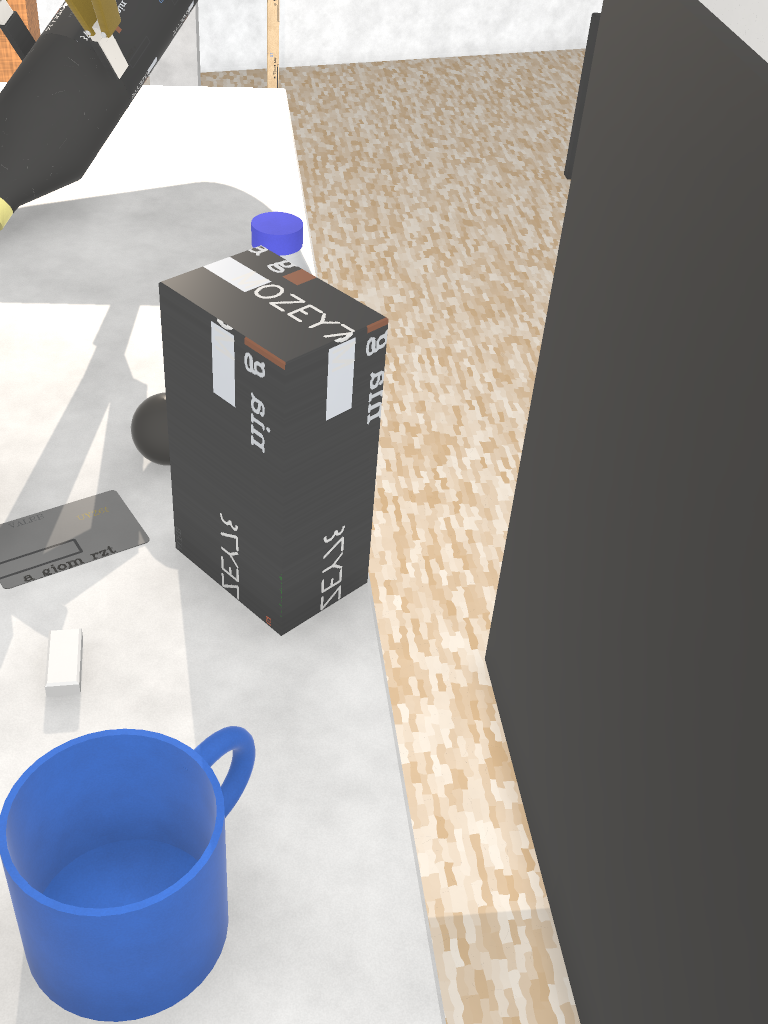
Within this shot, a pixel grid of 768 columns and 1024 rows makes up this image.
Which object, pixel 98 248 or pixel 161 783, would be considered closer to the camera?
pixel 161 783

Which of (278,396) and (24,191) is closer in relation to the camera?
(278,396)

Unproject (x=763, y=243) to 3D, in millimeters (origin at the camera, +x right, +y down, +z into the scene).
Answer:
(295, -209, 891)

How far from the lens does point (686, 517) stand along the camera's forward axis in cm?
105.4

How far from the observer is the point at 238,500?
1.918 feet

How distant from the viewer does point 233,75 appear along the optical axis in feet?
12.780

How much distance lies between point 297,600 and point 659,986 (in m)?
0.770

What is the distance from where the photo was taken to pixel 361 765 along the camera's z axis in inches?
21.73

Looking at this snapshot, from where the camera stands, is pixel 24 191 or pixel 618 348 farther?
pixel 618 348

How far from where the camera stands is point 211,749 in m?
0.470

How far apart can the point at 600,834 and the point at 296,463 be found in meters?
0.923

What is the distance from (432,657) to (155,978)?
1.461 m

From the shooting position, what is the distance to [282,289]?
0.554m

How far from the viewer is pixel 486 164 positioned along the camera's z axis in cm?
346.0

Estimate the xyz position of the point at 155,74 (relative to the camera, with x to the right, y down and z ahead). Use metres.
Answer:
(-0.416, -0.797, 2.089)

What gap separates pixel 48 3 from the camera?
11.771 ft

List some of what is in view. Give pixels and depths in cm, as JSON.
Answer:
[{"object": "mug", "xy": [118, 853], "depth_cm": 50.1}, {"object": "box", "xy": [272, 431], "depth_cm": 53.4}]

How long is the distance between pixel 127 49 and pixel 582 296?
600mm
